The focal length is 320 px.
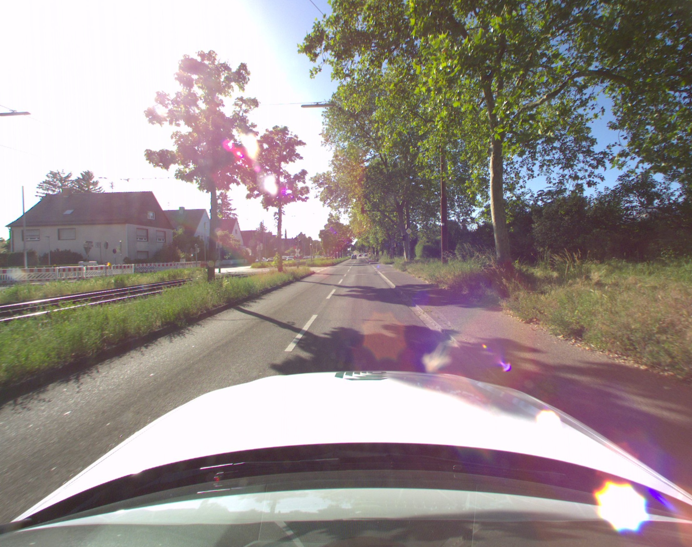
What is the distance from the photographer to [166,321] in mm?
6918

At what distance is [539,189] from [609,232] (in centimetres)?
395

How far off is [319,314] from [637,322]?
6.03m

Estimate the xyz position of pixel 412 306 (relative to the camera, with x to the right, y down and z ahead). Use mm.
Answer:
(1911, 912, 9079)

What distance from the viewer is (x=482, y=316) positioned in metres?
6.82

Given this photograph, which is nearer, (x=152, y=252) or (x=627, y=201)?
(x=627, y=201)

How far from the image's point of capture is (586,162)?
39.7 ft

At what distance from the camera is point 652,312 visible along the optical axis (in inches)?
159

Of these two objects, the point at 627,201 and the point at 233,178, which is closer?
the point at 233,178

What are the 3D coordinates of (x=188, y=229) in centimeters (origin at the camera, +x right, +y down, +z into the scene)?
(-2921, -816, 5900)

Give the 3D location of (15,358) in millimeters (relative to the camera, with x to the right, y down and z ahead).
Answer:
(-3929, 982, 3965)

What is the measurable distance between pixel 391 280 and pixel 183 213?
189 ft

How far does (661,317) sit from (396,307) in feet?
18.4

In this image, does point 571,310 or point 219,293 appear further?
point 219,293

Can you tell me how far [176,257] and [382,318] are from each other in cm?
4648

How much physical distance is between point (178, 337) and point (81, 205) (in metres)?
52.2

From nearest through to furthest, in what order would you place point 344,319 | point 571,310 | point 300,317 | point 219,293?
point 571,310 → point 344,319 → point 300,317 → point 219,293

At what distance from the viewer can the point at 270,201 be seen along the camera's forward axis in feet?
66.1

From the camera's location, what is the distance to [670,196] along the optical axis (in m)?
11.4

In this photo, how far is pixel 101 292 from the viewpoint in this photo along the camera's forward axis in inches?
637

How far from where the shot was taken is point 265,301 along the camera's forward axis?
1064cm

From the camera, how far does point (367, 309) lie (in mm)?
8629

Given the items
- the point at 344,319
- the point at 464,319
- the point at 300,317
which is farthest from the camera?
the point at 300,317
